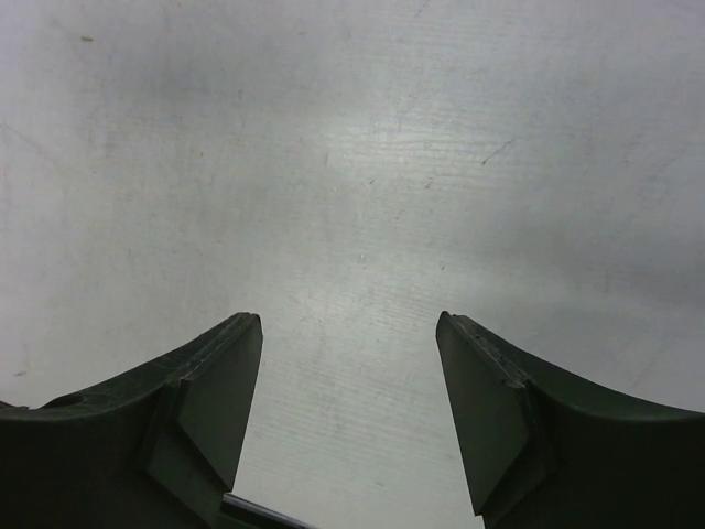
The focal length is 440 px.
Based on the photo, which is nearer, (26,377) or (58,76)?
(58,76)

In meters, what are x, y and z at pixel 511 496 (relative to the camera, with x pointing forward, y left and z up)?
(0.085, -0.032, -0.046)

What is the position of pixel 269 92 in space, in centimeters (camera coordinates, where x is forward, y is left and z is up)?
(29.9, 5.6, 11.8)

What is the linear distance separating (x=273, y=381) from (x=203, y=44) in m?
0.253

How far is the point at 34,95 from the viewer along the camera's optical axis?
1.197ft

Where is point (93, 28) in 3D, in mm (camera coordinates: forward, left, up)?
(337, 202, 185)

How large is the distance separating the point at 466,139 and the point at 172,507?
0.798 ft

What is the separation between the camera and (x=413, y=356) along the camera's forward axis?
0.292 m

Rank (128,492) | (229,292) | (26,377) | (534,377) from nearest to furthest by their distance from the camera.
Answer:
(128,492) → (534,377) → (229,292) → (26,377)

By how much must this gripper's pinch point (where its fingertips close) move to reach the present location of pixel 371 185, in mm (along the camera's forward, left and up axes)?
(136, -17, 70)

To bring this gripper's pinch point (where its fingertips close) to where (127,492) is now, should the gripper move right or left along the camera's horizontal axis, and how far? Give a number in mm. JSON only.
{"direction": "left", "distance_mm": 30}

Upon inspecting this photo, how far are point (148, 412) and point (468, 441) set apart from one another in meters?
0.082

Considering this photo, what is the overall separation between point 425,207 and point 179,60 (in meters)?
0.213

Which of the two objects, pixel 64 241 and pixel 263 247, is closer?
pixel 263 247

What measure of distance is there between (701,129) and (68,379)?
0.509m

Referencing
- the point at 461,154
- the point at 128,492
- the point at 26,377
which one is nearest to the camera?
the point at 128,492

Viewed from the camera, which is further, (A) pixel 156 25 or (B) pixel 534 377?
(A) pixel 156 25

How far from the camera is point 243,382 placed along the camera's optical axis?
0.127 m

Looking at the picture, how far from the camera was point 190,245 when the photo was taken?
1.103ft

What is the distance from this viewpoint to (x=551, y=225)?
0.837 ft

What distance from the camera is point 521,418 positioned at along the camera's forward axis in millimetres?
80

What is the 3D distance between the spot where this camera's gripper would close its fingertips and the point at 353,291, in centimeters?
15.0

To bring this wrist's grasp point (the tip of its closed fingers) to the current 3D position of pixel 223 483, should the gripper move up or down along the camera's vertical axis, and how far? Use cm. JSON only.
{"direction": "down", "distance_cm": 3.6}

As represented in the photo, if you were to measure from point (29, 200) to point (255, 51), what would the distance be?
253mm

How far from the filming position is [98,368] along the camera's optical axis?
384 millimetres

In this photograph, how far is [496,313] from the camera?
272mm

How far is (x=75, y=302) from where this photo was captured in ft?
1.252
